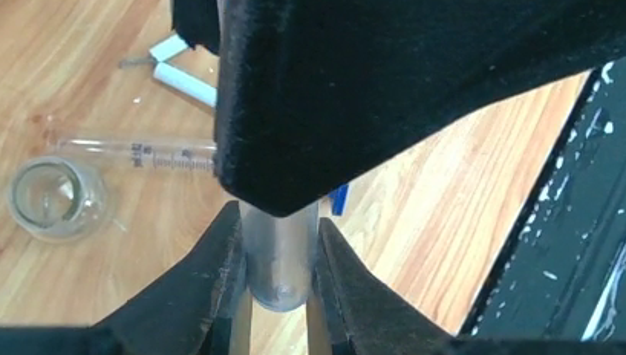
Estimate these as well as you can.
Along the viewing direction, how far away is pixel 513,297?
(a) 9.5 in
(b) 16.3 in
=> (b)
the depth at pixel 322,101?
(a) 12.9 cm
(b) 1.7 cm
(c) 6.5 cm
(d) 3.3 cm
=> (c)
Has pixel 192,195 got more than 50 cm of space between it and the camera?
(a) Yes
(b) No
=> (b)
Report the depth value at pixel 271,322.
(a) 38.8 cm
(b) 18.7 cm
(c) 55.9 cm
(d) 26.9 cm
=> (a)
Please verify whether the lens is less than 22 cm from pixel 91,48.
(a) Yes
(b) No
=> (b)
